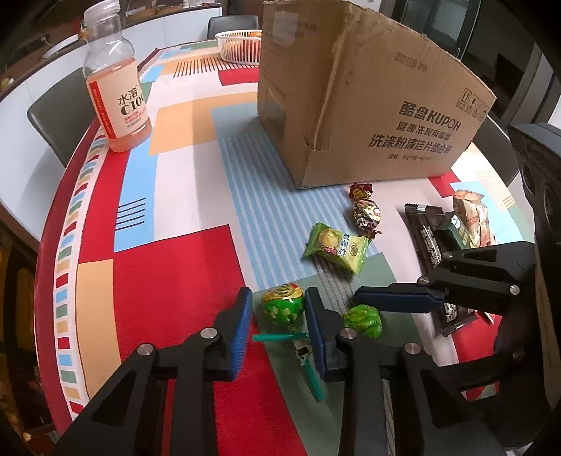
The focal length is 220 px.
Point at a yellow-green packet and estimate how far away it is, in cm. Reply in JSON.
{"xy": [337, 249], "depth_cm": 14.0}
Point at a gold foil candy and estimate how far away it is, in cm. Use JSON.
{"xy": [366, 212], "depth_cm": 15.9}
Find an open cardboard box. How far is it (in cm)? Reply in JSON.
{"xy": [351, 105], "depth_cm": 11.1}
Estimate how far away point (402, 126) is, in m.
0.134
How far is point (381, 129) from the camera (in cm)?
13.4
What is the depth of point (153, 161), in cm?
18.8
